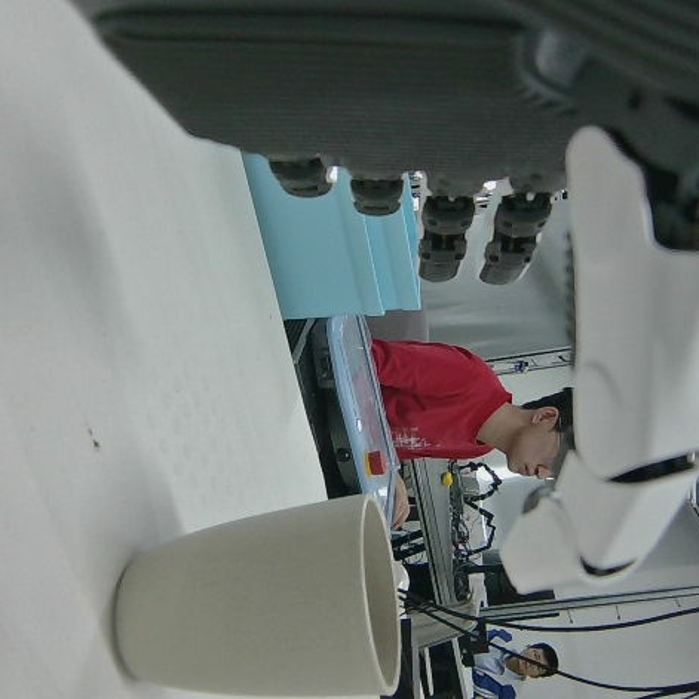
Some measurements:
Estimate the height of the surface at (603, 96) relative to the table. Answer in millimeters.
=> About 176 millimeters.
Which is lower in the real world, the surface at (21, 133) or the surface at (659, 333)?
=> The surface at (21, 133).
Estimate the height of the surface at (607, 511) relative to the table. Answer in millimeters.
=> About 172 millimeters.
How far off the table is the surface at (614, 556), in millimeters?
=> About 173 millimeters.
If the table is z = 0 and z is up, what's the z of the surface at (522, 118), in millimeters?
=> About 168 millimeters.
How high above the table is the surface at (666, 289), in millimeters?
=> About 180 millimeters.
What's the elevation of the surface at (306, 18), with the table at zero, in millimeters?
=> About 146 millimeters.
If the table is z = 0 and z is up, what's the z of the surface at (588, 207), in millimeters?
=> About 173 millimeters.
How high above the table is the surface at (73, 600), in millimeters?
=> About 0 millimeters.
